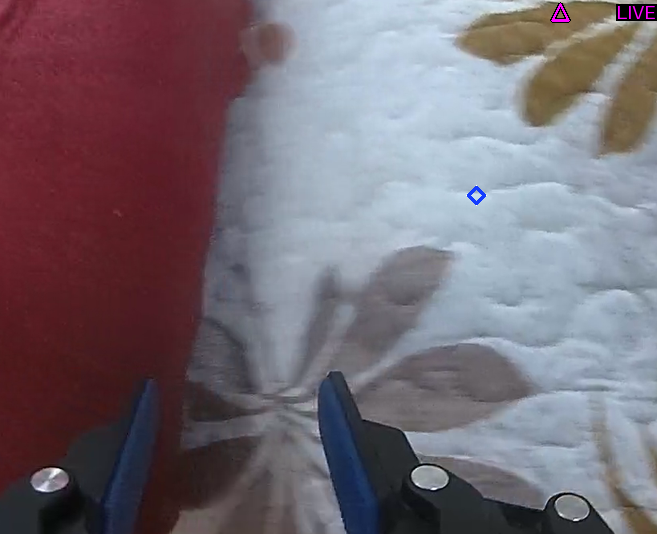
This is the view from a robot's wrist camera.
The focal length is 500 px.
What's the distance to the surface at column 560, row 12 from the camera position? The scene depth at the surface at column 560, row 12 is 6.1 inches.
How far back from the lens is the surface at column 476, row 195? The surface at column 476, row 195 is at a depth of 6.0 inches.
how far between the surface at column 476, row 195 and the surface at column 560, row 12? Going straight from the surface at column 476, row 195 to the surface at column 560, row 12 covers 3.3 inches.
